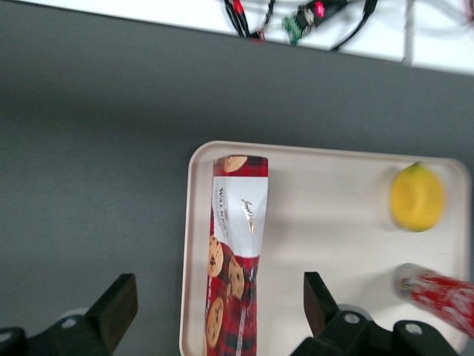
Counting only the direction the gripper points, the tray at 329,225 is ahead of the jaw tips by 0.205 metres.
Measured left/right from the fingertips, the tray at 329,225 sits 0.131 metres right.
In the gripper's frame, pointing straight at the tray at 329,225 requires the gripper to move down.
